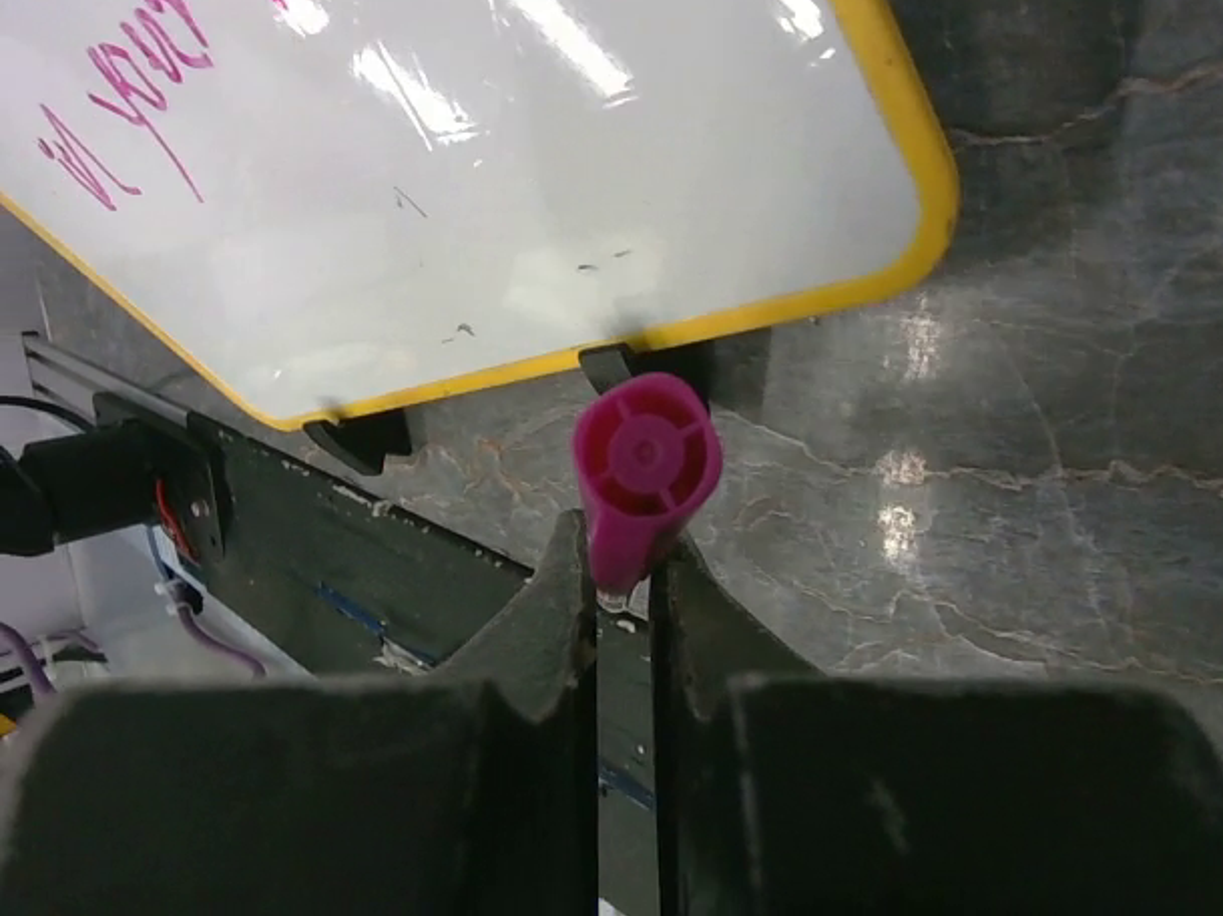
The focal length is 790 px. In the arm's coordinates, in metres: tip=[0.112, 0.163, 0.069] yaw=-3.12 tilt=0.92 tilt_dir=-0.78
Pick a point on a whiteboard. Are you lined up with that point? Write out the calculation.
Whiteboard: pixel (372, 179)
Where the gripper would land, going straight down: (796, 460)
Gap right in the picture ≈ -0.077 m
Gap up in the picture ≈ 0.066 m
Picture right, in the arm's axes = (cos(yaw), sin(yaw)) = (cos(-3.12), sin(-3.12)) = (-1.000, -0.022)
Picture up, in the arm's axes = (-sin(yaw), cos(yaw)) = (0.022, -1.000)
Move = gap right · picture right + gap up · picture up = -0.077 · (-1.000, -0.022) + 0.066 · (0.022, -1.000) = (0.078, -0.064) m
Target = tip + move = (0.112, 0.163) + (0.078, -0.064) = (0.190, 0.099) m
Distance to move = √(0.078² + (-0.064)²) = 0.101 m
Lined up (within 0.02 m)? 0.101 ≥ 0.02, so no
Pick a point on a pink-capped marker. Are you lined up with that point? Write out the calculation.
Pink-capped marker: pixel (645, 444)
Where the gripper would land, going straight down: (796, 460)
Gap right in the picture ≈ 0.049 m (as if seen from straight overhead; perspective puts the point's pixel left of the landing spot)
Gap up in the picture ≈ 0.038 m
Picture right, in the arm's axes = (cos(yaw), sin(yaw)) = (cos(-3.12), sin(-3.12)) = (-1.000, -0.022)
Picture up, in the arm's axes = (-sin(yaw), cos(yaw)) = (0.022, -1.000)
Move = gap right · picture right + gap up · picture up = 0.049 · (-1.000, -0.022) + 0.038 · (0.022, -1.000) = (-0.048, -0.039) m
Target = tip + move = (0.112, 0.163) + (-0.048, -0.039) = (0.064, 0.124) m
Distance to move = √((-0.048)² + (-0.039)²) = 0.062 m
Lined up (within 0.02 m)? 0.062 ≥ 0.02, so no
